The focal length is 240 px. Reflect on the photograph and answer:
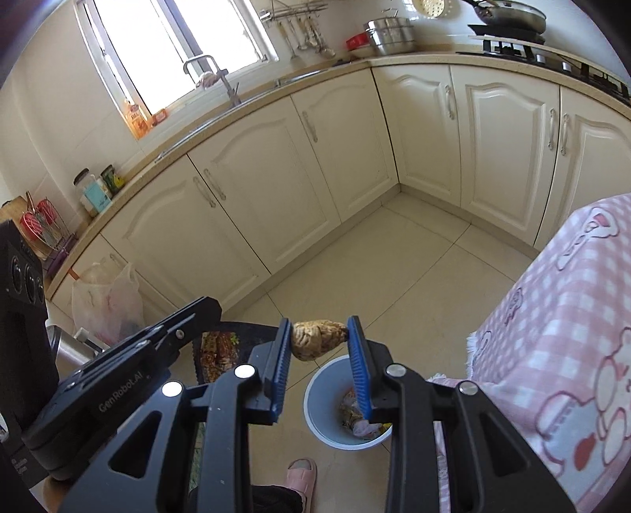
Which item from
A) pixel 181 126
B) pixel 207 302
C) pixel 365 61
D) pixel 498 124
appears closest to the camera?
pixel 207 302

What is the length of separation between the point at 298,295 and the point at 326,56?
1.487m

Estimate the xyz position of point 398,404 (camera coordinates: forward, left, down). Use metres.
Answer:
(0.065, -0.025, 0.044)

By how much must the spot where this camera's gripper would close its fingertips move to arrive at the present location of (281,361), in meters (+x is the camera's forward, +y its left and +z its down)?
(-0.042, 0.015, 0.000)

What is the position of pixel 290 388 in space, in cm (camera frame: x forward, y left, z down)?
(82.3, 10.2, 46.7)

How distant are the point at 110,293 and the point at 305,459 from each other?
2.831 feet

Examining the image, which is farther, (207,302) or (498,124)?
(498,124)

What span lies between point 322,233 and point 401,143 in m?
0.608

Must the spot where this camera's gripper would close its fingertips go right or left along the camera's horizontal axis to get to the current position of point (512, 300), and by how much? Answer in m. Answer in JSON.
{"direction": "right", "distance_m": 0.265}

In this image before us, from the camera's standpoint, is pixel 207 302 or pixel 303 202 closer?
pixel 207 302

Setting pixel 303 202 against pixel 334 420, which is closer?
pixel 334 420

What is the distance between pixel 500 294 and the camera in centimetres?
74.9

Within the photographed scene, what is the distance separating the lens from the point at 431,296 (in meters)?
0.870

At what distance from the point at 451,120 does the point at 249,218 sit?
897 mm

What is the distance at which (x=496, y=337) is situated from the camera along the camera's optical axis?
0.274 m

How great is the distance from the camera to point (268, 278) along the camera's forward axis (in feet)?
3.722

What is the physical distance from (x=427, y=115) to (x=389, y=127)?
26.3 centimetres

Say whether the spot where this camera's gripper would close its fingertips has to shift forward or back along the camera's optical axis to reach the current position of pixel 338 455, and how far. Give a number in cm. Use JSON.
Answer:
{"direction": "forward", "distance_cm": 47.2}

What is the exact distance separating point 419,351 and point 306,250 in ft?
2.265

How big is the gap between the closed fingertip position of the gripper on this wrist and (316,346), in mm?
22

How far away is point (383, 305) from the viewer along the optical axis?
3.041 feet

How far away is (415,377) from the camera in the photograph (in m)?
0.073

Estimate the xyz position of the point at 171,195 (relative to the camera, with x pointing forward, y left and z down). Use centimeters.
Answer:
(70.7, 50.4, -23.4)

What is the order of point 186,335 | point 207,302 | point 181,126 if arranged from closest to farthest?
point 186,335 < point 207,302 < point 181,126

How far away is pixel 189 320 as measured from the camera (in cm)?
12.3

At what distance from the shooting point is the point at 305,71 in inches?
45.19

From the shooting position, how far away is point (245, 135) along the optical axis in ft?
2.434
